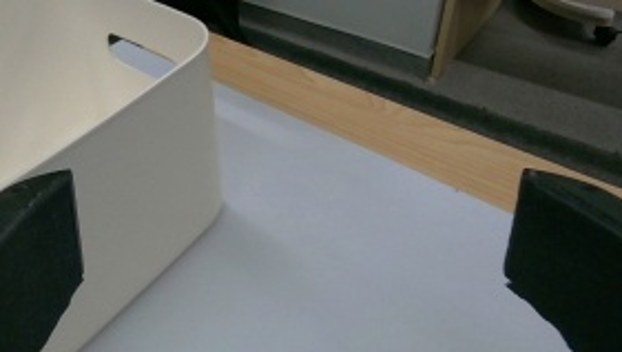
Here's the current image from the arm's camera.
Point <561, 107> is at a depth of 1.46 m.
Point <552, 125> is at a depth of 1.41 m.
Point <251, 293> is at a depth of 0.32 m.
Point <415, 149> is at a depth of 0.44 m.
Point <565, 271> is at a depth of 0.08 m.
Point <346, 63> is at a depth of 1.61 m.
